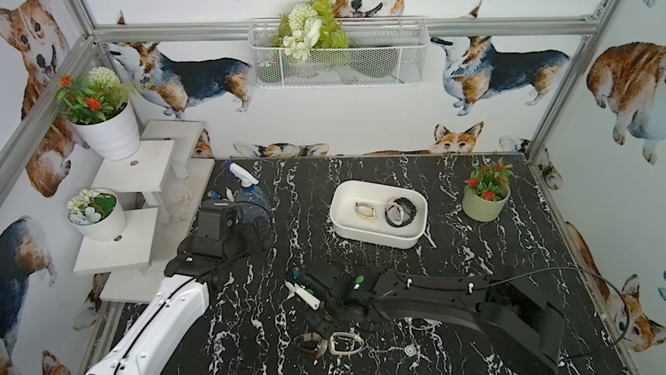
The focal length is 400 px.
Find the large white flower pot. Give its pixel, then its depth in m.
(99, 103), 0.821 m
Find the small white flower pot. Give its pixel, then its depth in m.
(98, 214), 0.809 m
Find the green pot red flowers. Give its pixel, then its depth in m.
(487, 191), 1.012 m
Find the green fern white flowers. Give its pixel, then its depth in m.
(305, 27), 0.809 m
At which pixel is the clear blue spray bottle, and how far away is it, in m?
(235, 171), 0.969 m
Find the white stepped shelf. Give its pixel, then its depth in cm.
(137, 264), 82.7 cm
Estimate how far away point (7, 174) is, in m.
0.649
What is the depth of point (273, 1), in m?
0.892
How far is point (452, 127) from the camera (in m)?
1.217
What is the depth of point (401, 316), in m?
0.606
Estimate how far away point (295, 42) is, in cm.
82.5
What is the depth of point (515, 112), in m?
1.168
